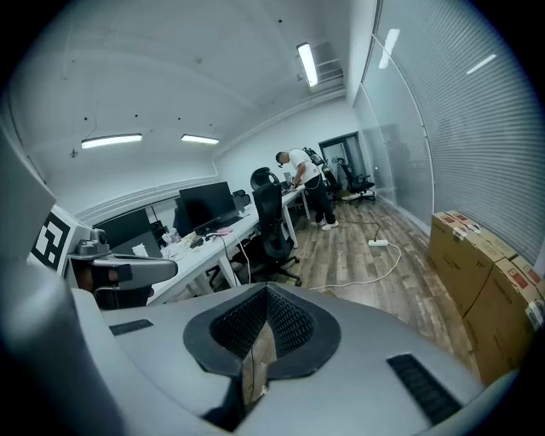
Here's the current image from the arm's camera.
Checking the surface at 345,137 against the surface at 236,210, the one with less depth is the surface at 236,210.
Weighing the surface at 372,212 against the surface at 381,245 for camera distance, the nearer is the surface at 381,245.
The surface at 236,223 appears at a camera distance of 1.26m.
